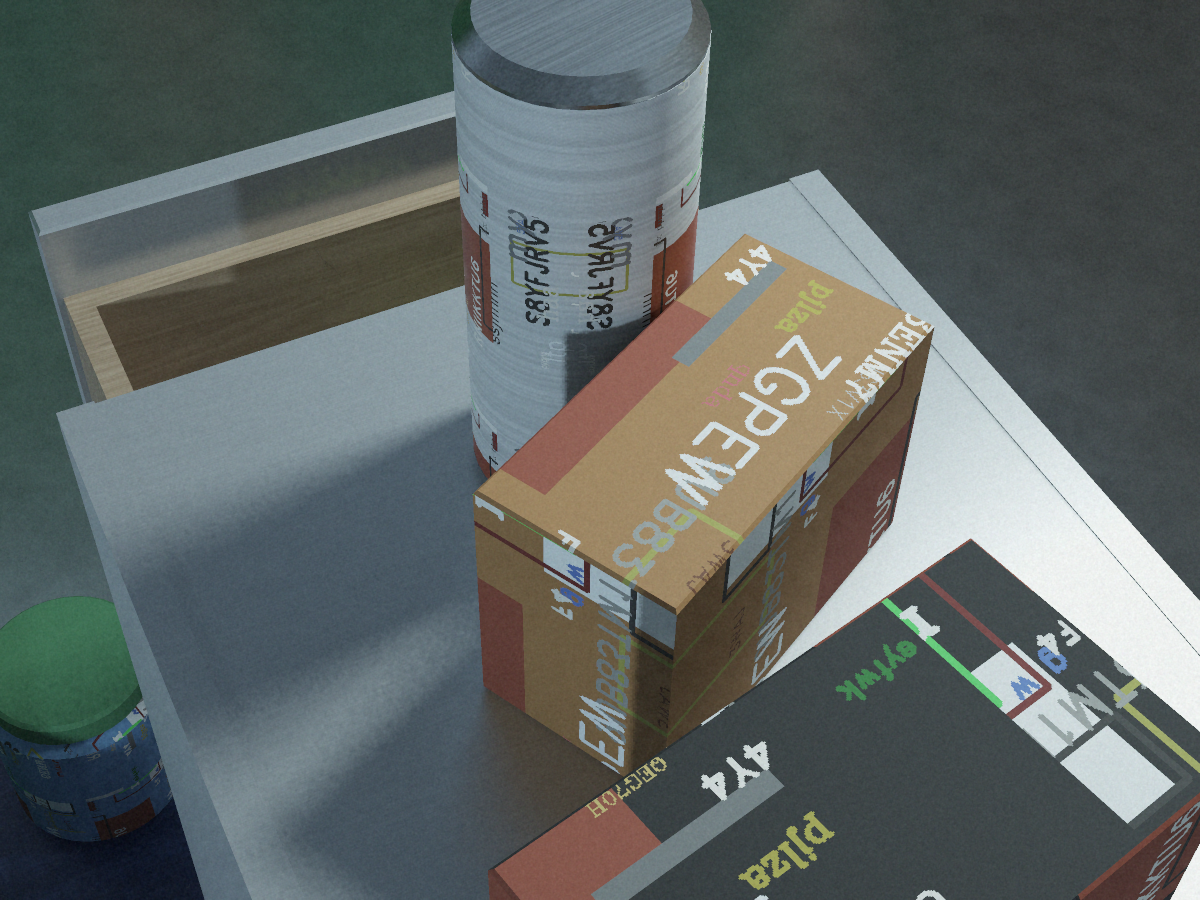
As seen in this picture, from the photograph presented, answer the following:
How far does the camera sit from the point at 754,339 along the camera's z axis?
395mm

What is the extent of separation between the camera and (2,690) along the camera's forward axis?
85.6 centimetres

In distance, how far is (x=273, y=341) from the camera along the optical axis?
599 millimetres

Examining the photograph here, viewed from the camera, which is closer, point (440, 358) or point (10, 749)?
point (440, 358)

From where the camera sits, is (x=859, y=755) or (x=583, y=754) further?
(x=583, y=754)

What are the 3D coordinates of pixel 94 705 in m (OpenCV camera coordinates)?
(-0.237, 0.120, 0.851)

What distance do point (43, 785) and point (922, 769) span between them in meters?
0.655

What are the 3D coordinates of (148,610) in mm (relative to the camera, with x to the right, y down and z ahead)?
(-107, 38, 430)

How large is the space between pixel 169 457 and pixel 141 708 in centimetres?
44.1

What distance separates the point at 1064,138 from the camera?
9.077 ft

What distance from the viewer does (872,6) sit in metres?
2.989

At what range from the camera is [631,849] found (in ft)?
0.998

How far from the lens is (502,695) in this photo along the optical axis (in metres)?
0.414

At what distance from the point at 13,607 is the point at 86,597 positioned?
133.4 cm

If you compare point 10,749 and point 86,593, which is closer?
point 10,749

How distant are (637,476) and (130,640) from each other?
0.680 ft

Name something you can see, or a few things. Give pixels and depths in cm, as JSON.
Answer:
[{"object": "jar", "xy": [77, 722], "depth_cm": 84.5}]

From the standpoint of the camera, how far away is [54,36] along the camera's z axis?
2898 mm
